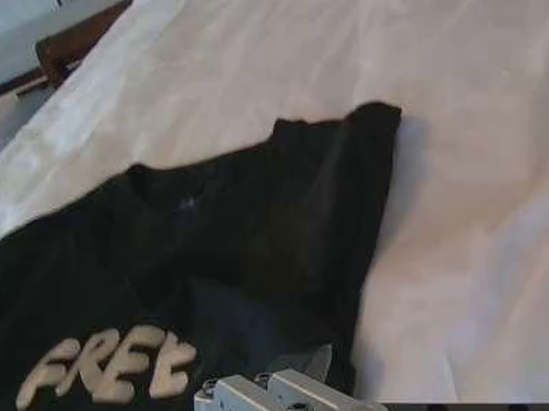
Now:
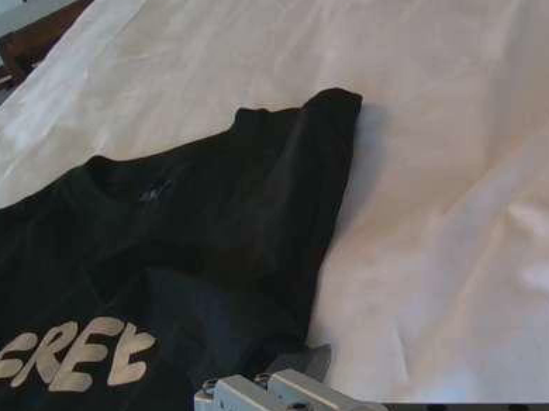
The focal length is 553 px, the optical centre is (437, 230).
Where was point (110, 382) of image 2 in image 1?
[152, 393]
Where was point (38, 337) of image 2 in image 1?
[81, 343]
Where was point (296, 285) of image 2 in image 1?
[339, 300]
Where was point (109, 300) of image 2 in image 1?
[151, 310]
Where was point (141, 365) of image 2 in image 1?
[183, 376]
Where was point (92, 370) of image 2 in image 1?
[134, 380]
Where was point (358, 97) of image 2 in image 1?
[397, 110]
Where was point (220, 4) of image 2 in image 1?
[255, 13]
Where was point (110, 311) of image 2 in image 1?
[152, 320]
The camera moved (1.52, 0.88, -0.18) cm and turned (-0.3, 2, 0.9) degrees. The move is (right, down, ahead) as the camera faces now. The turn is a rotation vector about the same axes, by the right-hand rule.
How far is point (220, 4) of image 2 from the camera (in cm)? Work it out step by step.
Same point in image 1: (255, 13)
Lens distortion: small
Corrected for the turn = (255, 13) rotated by (0.3, -2, -0.9) degrees = (229, 10)
Parallax in x = 229 - 220 = 9 px, too small to triangulate
Depth by eye ~ 75.3 cm
